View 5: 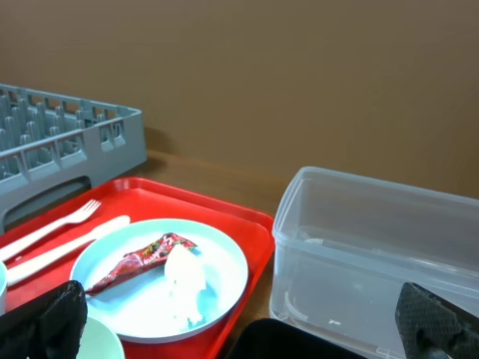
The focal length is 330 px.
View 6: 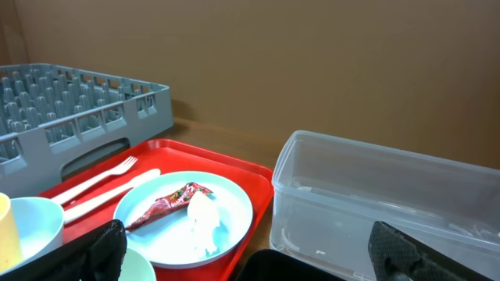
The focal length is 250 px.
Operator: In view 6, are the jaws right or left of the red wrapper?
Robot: right
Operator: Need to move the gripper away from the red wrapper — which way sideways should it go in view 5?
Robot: right
